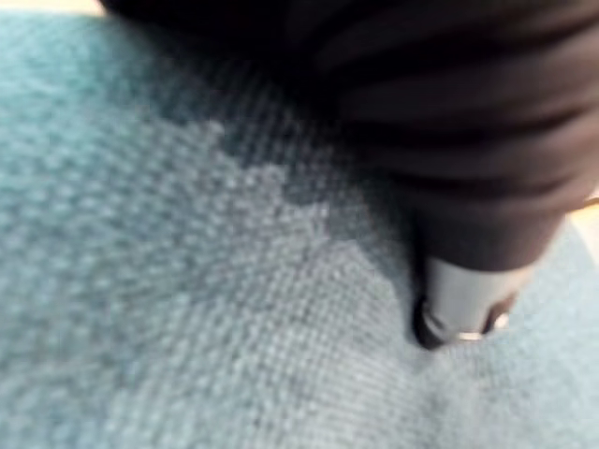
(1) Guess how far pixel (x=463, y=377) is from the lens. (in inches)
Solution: 4.4 inches.
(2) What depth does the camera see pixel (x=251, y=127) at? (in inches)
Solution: 2.4 inches.
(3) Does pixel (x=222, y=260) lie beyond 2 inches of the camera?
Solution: Yes.
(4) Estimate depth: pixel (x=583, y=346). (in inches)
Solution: 5.0 inches.
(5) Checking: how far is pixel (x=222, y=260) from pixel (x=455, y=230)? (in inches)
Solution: 2.4 inches.
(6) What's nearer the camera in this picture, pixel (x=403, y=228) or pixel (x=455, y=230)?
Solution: Pixel (x=455, y=230).
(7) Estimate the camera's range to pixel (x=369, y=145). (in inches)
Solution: 2.7 inches.
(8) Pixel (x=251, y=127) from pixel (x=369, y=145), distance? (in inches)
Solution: 1.1 inches.
